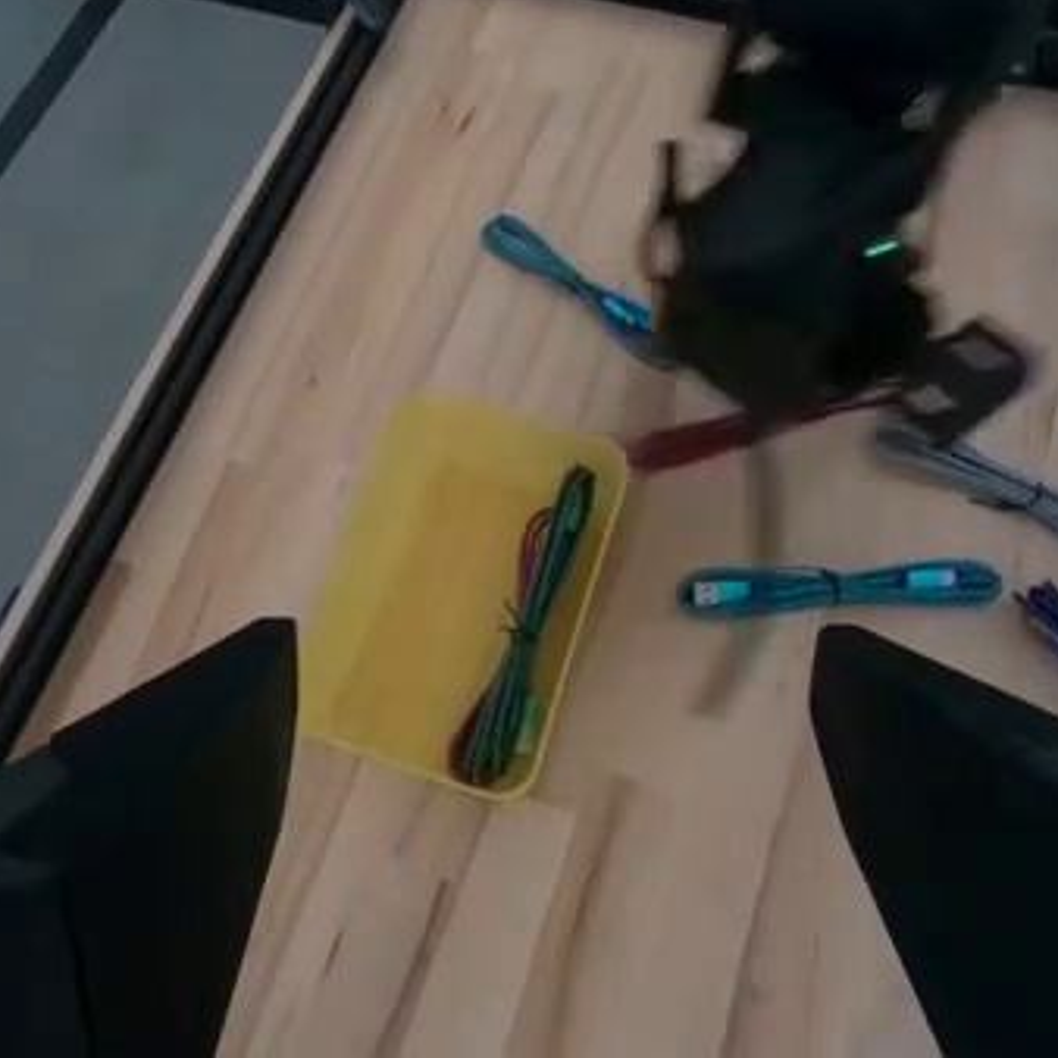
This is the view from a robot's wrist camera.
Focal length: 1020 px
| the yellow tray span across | 143 mm |
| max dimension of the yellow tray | 209 mm |
